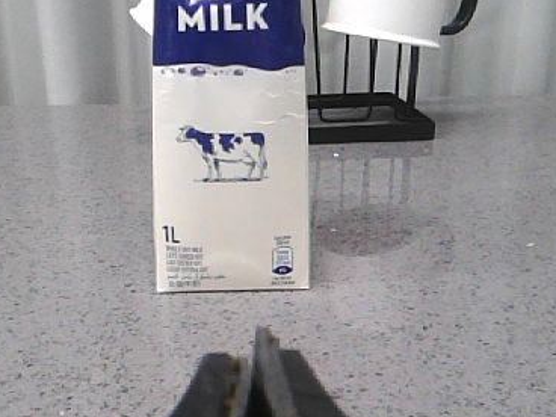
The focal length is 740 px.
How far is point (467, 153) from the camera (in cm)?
57.7
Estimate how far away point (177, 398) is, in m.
0.279
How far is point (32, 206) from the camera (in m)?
0.478
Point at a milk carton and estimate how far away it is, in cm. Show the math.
Location: (228, 37)
Endpoints: (153, 96), (304, 92)
Size in the image = sqrt((304 - 153)^2 + (96 - 92)^2) = 151 px
Real size: about 6.4 cm
Distance from the camera = focal length * real size / size in the image = 740 * 6.4 / 151 = 31.4 cm
